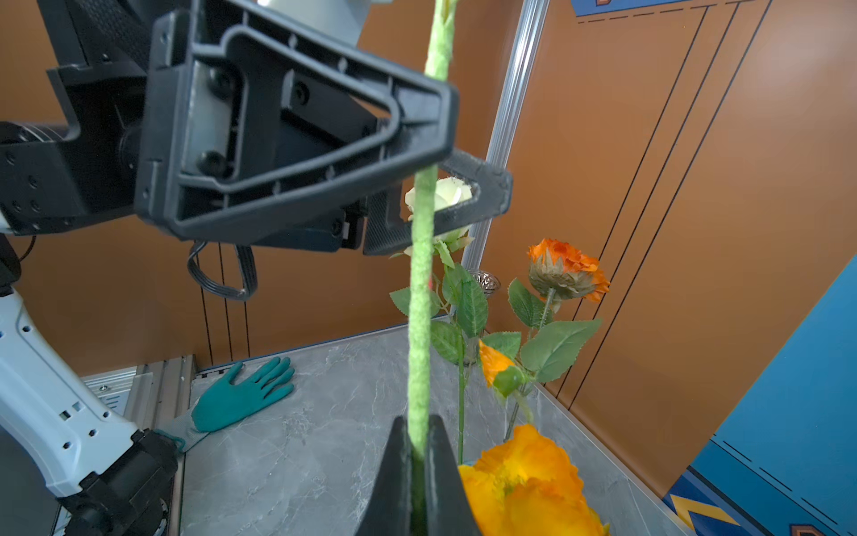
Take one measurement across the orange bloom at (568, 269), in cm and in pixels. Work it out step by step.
True size ≈ 6.5 cm
Opposite edges: (568, 299), (569, 244)
Size in the image = √((569 − 568)² + (299 − 244)²) = 55 px
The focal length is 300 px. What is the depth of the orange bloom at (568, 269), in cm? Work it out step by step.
Distance = focal length × true size ÷ size in the image = 300 × 6.5 ÷ 55 = 35.5 cm
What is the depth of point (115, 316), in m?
0.555
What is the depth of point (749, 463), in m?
0.471
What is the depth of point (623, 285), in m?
0.605
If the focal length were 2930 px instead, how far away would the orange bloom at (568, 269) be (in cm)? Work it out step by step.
Distance = focal length × true size ÷ size in the image = 2930 × 6.5 ÷ 55 = 346.3 cm
